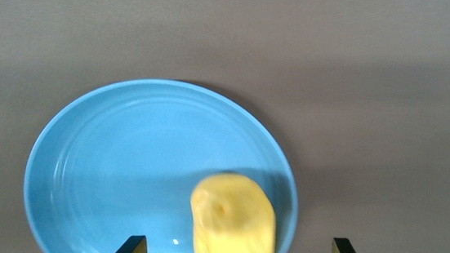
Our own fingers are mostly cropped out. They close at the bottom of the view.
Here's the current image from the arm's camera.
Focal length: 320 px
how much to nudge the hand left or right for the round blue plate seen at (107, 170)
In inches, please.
4.4 inches left.
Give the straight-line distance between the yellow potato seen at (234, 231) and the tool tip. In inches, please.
That's about 2.1 inches.
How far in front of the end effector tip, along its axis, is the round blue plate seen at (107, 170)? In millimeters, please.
88 millimeters.
